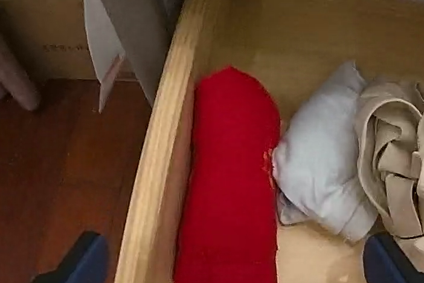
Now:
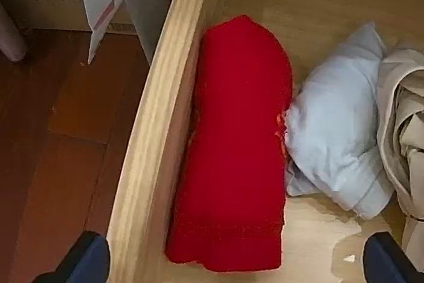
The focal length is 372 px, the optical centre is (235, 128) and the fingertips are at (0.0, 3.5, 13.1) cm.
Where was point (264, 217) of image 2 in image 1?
[259, 243]
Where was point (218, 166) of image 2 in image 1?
[214, 200]
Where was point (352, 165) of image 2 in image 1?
[336, 193]
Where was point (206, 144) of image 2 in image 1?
[203, 182]
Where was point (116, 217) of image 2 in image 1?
[125, 248]
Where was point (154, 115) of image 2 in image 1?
[155, 157]
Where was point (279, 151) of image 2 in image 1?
[268, 184]
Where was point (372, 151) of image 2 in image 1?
[355, 178]
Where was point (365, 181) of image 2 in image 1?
[349, 206]
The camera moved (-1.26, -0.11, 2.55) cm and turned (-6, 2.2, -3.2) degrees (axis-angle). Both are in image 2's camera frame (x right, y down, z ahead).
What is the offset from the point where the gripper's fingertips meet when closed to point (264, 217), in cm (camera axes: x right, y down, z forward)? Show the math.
In image 1: (259, 243)
Lens distortion: small
Without the rotation = (259, 243) rotated by (6, -2.2, 3.2) degrees = (239, 202)
Disparity in x = 239 - 264 = -25 px
Pixels from centre = 239 - 235 = 4 px
Depth = (focal length × move right - pixels from centre × move ahead) / disparity = (372 × (-1.26) - 4 × 2.55) / (-25) = (-468.72 - 10.2) / (-25) = -478.92 / (-25) = 19.2 cm
Right of the camera = (x - centre x) × depth / focal length = (264 - 235) × 19.2 / 372 = 1.5 cm
Down from the camera = (y - centre y) × depth / focal length = (217 - 128) × 19.2 / 372 = 4.6 cm
From the fingertips = (right, down, depth) - fingertips = (1.5, 4.6, 19.2) - (0.0, 3.5, 13.1) = (1.5, 1.1, 6.1) cm
If I closed now, would that point be between the fingertips? no
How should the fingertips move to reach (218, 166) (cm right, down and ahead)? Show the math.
In image 1: (214, 200)
Lens distortion: small
Without the rotation = (214, 200) rotated by (6, -2.2, 3.2) degrees = (197, 159)
Disparity in x = 197 - 218 = -21 px
Pixels from centre = 197 - 235 = -38 px
Depth = (focal length × move right - pixels from centre × move ahead) / disparity = (372 × (-1.26) - (-38) × 2.55) / (-21) = (-468.72 - (-96.9)) / (-21) = -371.82 / (-21) = 17.7 cm
Right of the camera = (x - centre x) × depth / focal length = (218 - 235) × 17.7 / 372 = -0.8 cm
Down from the camera = (y - centre y) × depth / focal length = (166 - 128) × 17.7 / 372 = 1.8 cm
From the fingertips = (right, down, depth) - fingertips = (-0.8, 1.8, 17.7) - (0.0, 3.5, 13.1) = (-0.8, -1.7, 4.6) cm
If I closed now, would that point be between the fingertips? no
